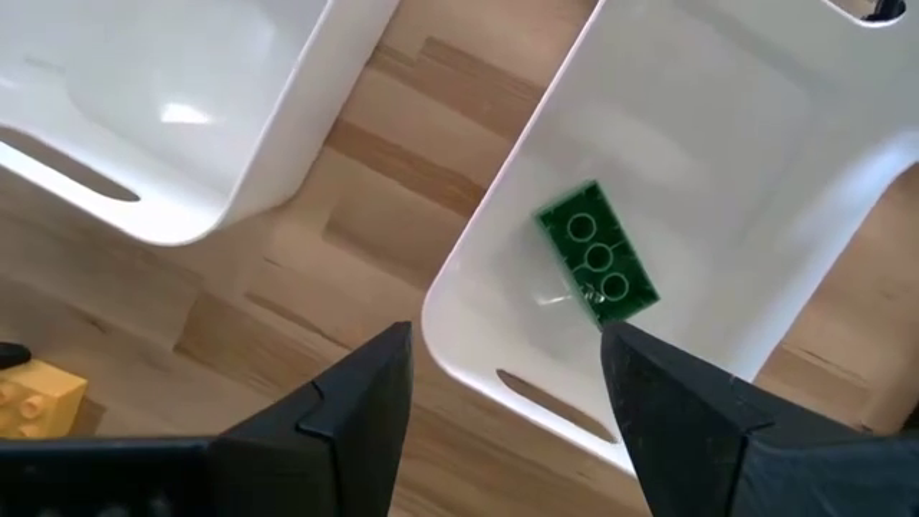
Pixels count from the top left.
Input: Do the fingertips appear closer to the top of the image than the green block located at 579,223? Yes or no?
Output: No
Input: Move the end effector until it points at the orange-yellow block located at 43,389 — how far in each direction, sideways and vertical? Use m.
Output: 0.221 m left; 0.085 m down
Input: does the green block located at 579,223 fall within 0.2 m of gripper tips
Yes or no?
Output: Yes
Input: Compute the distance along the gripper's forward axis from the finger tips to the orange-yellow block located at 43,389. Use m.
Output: 0.094 m
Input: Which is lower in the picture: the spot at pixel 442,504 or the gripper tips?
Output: The spot at pixel 442,504
